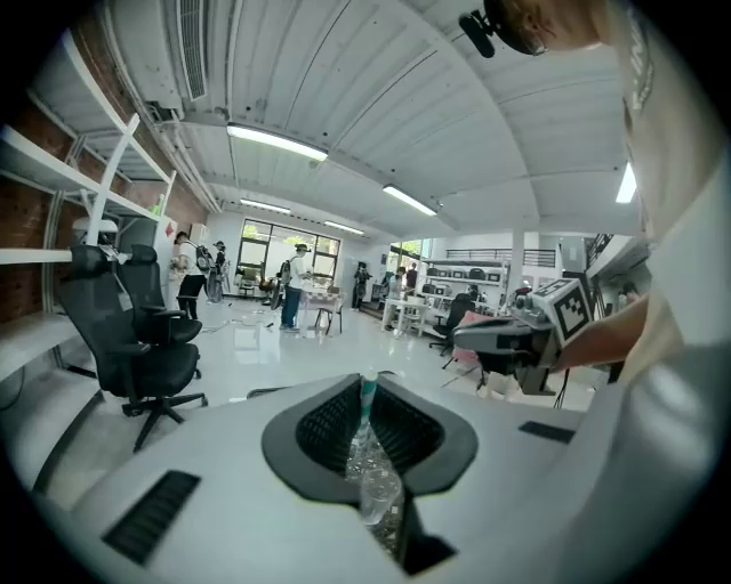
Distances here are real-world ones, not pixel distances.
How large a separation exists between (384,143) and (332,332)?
3258 mm

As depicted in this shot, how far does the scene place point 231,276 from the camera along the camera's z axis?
4512 mm

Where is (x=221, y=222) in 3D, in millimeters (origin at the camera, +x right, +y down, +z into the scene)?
(-4335, -2047, 4052)

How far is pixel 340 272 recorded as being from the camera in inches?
198.84

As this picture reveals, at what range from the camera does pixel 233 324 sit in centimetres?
260.8

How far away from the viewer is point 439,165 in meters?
2.084

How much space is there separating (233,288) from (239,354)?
153.47 inches

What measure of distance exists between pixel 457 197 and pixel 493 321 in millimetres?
3509

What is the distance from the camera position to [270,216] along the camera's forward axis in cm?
468.6

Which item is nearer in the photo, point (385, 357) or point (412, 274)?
point (385, 357)

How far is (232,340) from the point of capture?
6.731 feet

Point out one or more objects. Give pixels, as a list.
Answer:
- straw (368, 396)

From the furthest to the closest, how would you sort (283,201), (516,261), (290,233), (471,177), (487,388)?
(290,233)
(283,201)
(516,261)
(471,177)
(487,388)

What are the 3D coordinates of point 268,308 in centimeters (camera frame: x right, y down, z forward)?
(-255.5, 45.4, 417.0)

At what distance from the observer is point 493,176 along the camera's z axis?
6.262 ft

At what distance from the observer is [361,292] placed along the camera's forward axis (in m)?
5.189

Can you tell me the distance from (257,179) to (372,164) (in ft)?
8.213

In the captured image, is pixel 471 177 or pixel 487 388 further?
pixel 471 177
